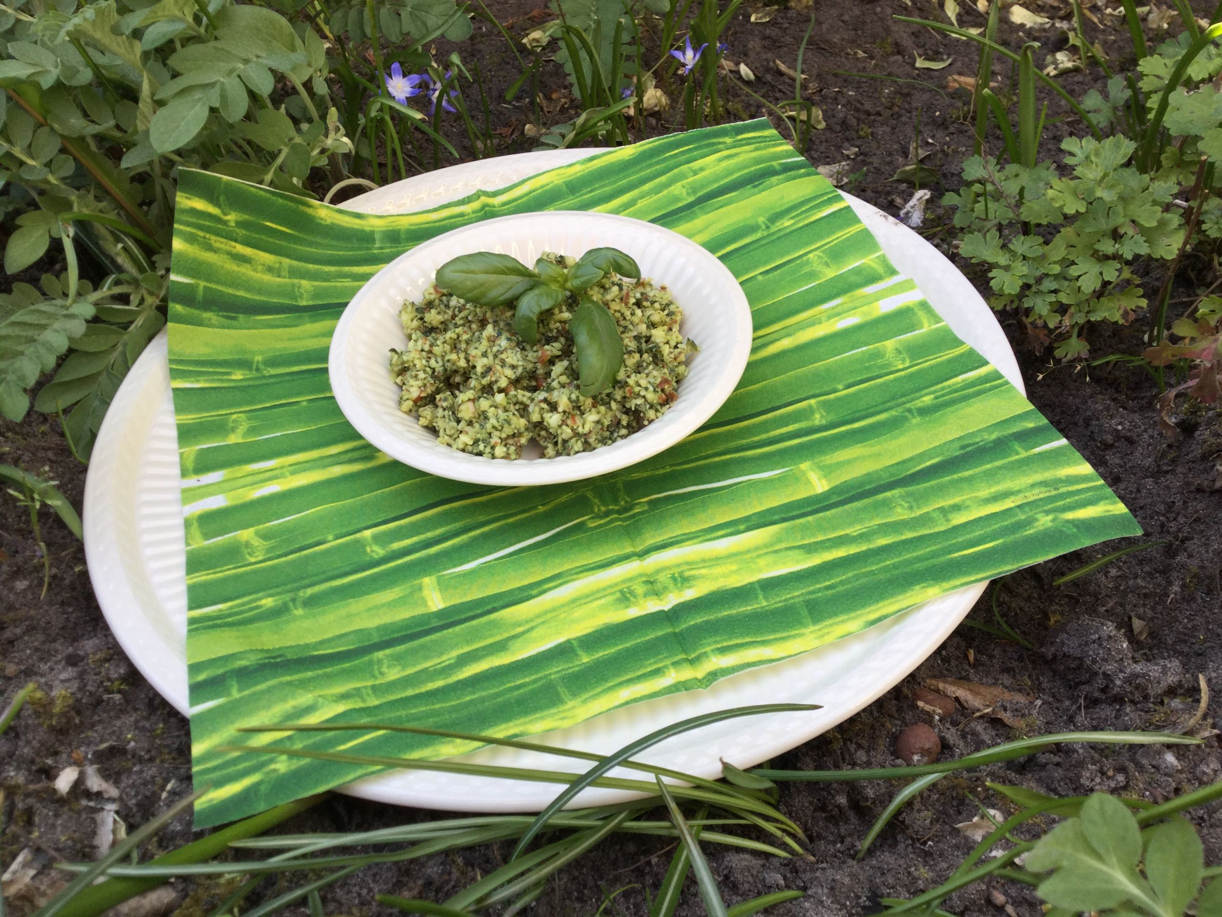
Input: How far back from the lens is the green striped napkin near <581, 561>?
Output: Approximately 45.1 cm.
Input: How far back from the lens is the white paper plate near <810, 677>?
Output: Approximately 41.9 cm.
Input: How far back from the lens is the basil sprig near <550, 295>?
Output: Approximately 45.5 cm.
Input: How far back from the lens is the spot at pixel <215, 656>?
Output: Approximately 42.0 cm.
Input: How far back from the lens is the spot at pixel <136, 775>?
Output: Approximately 40.4 cm.
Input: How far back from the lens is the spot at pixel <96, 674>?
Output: Approximately 43.0 cm.
